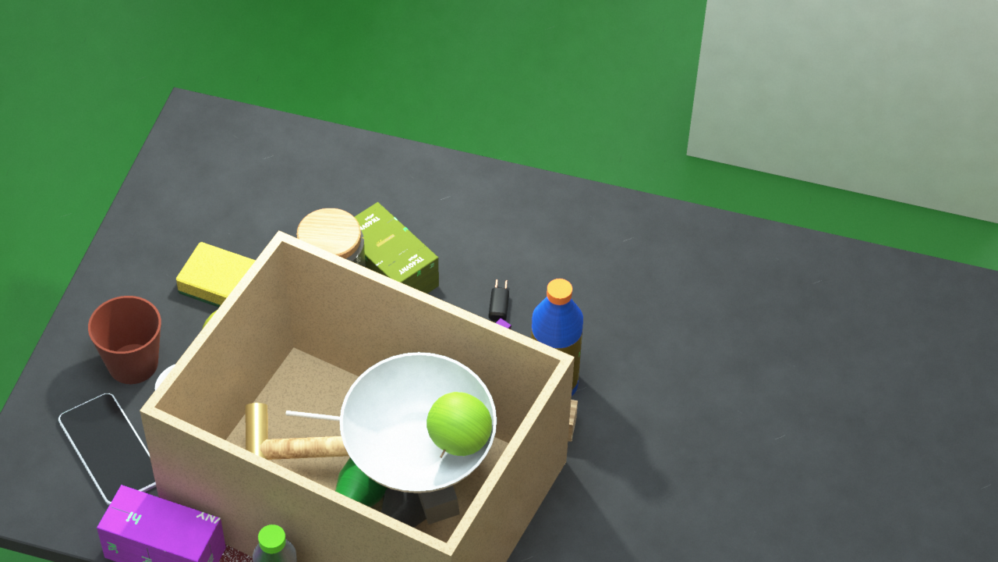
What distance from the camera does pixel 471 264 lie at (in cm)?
268.4

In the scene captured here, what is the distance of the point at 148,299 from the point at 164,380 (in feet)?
1.215

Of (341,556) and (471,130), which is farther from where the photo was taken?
(471,130)

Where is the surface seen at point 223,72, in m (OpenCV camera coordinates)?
(-0.549, -0.416, 3.992)

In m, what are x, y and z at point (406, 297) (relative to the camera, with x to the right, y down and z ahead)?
(-0.110, 0.019, 2.376)

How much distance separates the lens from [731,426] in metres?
2.529

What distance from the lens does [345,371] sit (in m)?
2.568

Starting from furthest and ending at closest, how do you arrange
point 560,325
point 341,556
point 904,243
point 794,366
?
point 904,243, point 794,366, point 560,325, point 341,556

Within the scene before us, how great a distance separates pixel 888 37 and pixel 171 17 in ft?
4.837

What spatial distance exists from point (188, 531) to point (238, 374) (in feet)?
0.712

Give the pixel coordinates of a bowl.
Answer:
(400, 421)

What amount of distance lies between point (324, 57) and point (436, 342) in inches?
67.33

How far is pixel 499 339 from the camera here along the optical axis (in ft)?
7.699

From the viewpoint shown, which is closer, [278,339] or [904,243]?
[278,339]

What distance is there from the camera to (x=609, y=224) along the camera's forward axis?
273.2 cm

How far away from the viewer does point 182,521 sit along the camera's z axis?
234.8 cm

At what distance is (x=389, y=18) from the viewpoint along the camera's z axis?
409.3 centimetres

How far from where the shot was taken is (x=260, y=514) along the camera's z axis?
230.6 centimetres

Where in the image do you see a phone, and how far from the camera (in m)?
(108, 446), 2.485 m
